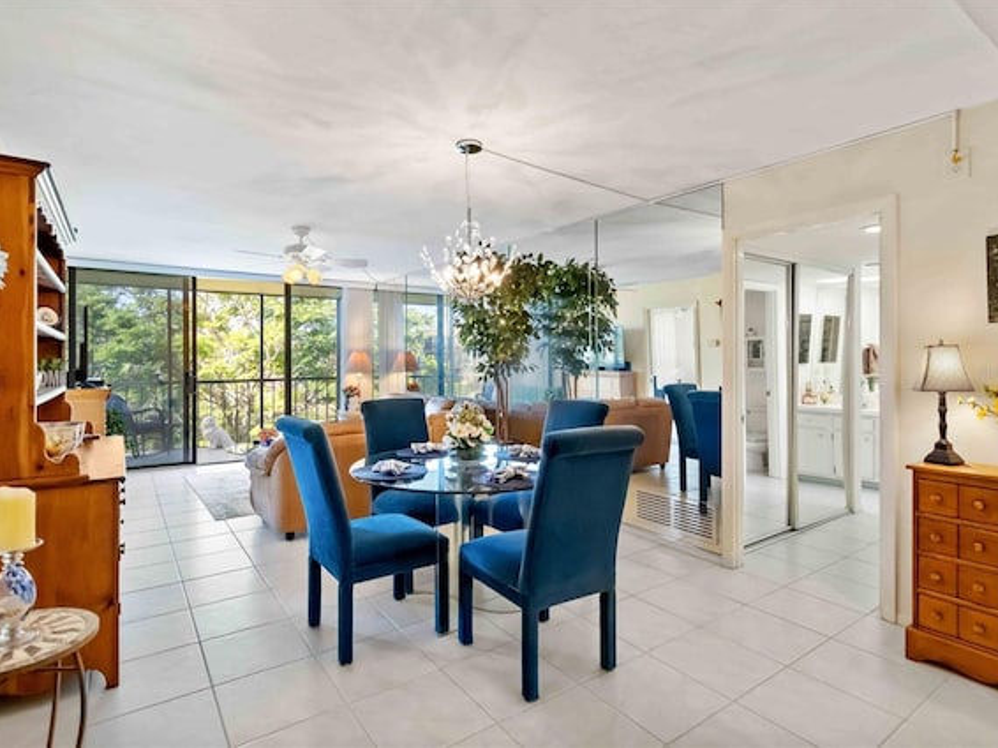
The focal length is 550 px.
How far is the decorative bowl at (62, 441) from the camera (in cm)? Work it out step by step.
Edges: (38, 426), (86, 426)
Actual size ≈ 20.7 cm
Size in pixels = 86 − 38 = 48 px
Depth = focal length × actual size ÷ size in pixels = 550 × 20.7 ÷ 48 = 237.2 cm
